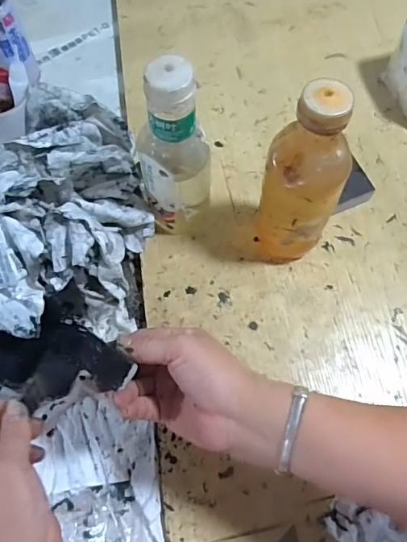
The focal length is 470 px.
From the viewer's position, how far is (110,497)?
0.423 meters

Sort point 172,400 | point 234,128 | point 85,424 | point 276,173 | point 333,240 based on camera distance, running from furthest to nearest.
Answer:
point 234,128
point 333,240
point 85,424
point 276,173
point 172,400

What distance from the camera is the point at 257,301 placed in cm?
49.6

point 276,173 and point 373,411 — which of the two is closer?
point 373,411

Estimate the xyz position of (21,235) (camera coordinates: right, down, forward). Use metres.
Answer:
(-0.162, -0.032, 0.419)

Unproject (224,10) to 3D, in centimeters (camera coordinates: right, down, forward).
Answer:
(3.0, -37.6, 66.8)

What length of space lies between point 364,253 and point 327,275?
2.07 inches

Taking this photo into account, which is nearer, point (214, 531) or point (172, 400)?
point (172, 400)

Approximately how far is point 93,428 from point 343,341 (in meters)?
0.265

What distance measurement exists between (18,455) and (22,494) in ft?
0.089

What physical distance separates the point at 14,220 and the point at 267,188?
0.755 ft

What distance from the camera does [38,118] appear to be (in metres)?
0.558

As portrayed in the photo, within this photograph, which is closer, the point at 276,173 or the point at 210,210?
the point at 276,173

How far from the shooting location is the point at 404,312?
498mm

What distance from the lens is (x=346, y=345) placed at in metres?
0.482

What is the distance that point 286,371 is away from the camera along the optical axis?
0.468m

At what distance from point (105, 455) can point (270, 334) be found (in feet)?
0.649

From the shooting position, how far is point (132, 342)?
0.354 meters

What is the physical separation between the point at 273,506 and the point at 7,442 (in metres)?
0.234

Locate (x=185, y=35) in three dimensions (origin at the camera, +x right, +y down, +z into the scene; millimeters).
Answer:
(-25, -326, 646)

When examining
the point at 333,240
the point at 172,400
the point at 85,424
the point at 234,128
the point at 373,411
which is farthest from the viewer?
the point at 234,128

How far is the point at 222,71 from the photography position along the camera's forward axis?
0.624m

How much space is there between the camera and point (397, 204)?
54.9cm
